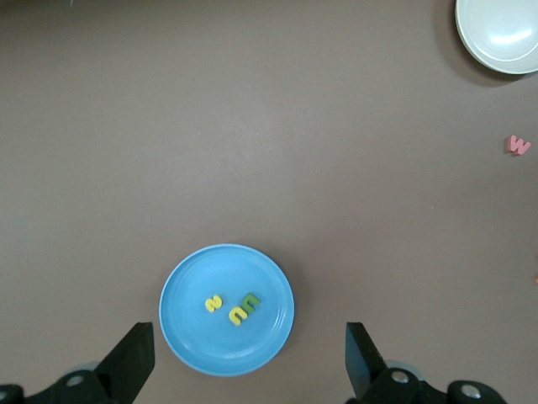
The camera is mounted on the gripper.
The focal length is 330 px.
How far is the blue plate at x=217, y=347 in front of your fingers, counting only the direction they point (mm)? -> Something like 317 mm.
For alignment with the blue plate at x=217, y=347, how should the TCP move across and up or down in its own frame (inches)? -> The alignment correction needed for the blue plate at x=217, y=347 in the gripper frame is 2.9 in to the left and 7.2 in down.
